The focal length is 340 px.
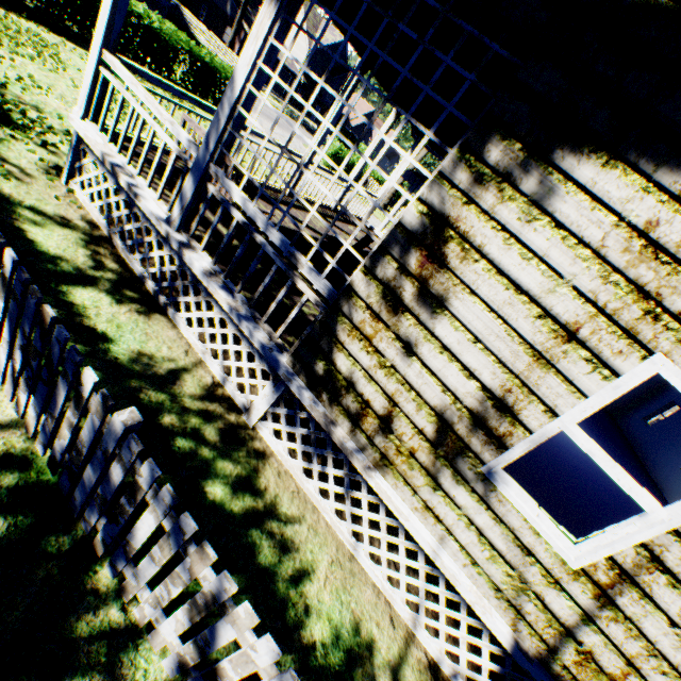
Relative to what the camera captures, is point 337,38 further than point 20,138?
Yes

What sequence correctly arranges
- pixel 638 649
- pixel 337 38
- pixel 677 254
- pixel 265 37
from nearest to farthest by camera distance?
pixel 677 254
pixel 638 649
pixel 265 37
pixel 337 38

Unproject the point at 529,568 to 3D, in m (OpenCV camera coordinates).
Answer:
(1.67, 2.01, 3.00)

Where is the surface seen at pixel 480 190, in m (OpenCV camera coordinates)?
(1.11, -1.19, 2.71)

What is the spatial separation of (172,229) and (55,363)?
2585 mm

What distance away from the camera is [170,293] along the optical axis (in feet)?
15.8

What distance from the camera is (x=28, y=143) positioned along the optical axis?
5.58 metres

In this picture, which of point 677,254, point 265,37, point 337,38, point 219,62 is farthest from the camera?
point 337,38

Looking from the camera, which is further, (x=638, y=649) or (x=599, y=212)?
(x=638, y=649)

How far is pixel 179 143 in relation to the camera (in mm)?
5297

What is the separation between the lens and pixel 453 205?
281 centimetres

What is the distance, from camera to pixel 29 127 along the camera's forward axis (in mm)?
5887

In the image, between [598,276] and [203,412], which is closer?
[598,276]

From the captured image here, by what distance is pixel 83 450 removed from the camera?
241 centimetres

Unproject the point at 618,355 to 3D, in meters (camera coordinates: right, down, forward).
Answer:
(2.01, 0.11, 2.46)

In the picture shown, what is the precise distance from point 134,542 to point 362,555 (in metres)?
2.59

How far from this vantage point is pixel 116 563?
245 centimetres

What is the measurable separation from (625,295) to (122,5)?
6.55m

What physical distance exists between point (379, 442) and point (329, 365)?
95 centimetres

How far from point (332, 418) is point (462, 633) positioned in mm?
2557

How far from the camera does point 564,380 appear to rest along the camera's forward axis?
264 cm

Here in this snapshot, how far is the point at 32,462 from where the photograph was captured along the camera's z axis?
277 cm

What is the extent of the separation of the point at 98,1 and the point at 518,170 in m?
15.5
